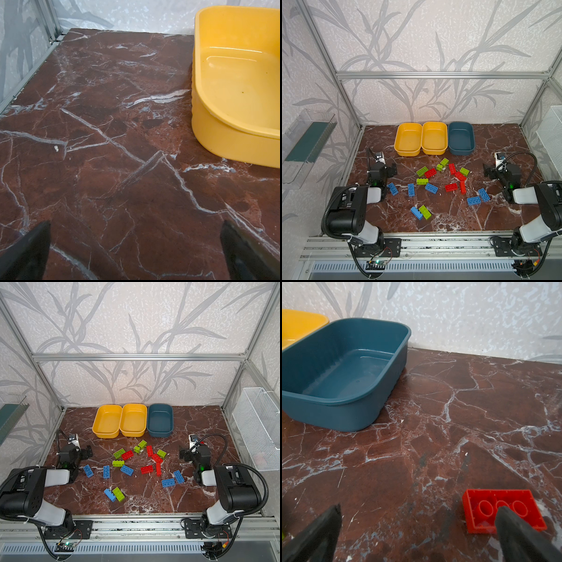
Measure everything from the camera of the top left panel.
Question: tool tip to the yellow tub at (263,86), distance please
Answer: ~0.273 m.

